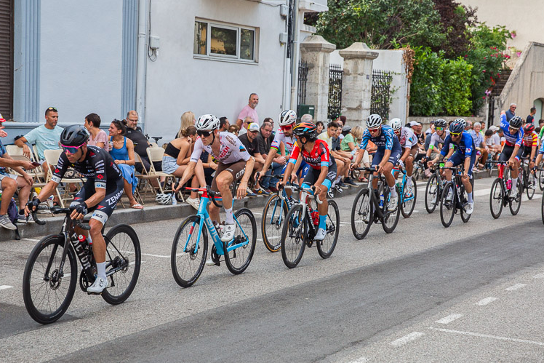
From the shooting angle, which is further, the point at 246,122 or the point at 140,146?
the point at 246,122

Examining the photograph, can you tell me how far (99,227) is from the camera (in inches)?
286

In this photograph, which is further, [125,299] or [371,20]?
[371,20]

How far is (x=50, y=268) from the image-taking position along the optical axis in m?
6.85

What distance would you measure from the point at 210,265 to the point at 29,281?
3.01m

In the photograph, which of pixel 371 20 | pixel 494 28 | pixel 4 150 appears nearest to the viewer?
pixel 4 150

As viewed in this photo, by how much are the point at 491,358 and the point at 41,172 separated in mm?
9248

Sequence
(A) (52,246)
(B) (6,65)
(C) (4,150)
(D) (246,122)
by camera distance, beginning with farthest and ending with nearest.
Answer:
(D) (246,122) > (B) (6,65) > (C) (4,150) > (A) (52,246)

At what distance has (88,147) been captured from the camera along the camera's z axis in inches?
287

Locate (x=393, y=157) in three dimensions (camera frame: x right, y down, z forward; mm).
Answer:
(2028, -400, 13113)

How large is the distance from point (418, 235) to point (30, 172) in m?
6.64

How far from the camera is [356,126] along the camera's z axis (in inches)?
889

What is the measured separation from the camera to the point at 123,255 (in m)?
7.78

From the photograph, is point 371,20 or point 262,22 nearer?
point 262,22

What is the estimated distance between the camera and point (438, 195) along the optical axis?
14.7 meters

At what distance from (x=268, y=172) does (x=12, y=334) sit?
36.8 feet

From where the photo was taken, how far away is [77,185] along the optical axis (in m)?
13.8

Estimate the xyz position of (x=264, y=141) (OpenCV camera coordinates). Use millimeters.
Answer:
(-156, -804, 15680)

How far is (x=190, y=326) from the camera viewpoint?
694 centimetres

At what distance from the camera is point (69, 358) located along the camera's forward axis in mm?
5938

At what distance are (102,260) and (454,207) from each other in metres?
8.58

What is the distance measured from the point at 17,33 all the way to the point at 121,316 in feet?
29.5

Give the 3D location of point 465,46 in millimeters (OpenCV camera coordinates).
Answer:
(8657, -6029, 35386)
